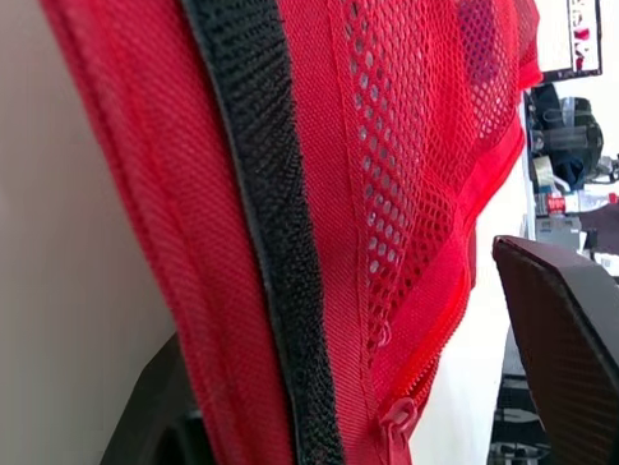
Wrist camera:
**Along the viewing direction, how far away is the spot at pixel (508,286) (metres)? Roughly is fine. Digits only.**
0.10

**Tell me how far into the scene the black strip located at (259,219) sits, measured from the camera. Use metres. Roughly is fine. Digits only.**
0.06

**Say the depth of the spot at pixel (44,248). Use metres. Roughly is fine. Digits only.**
0.07

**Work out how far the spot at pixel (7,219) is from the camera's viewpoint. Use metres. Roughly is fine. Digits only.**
0.06

